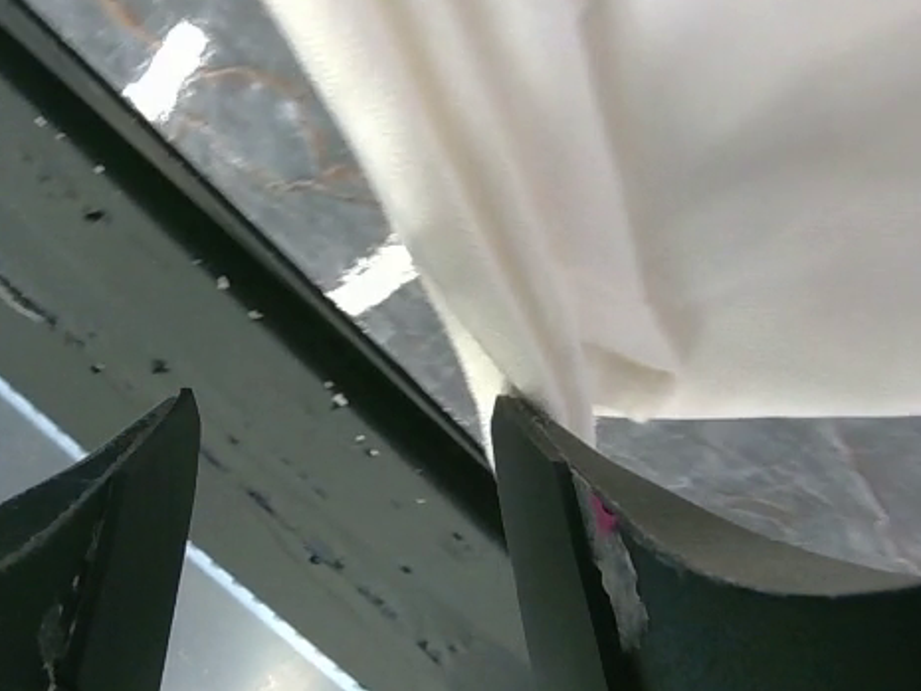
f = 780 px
tcp to the white cloth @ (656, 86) along the approach axis, how far
around 27 mm
Could you work out how far sideways the hand has to go to line up with the white cloth?
51 mm to the right
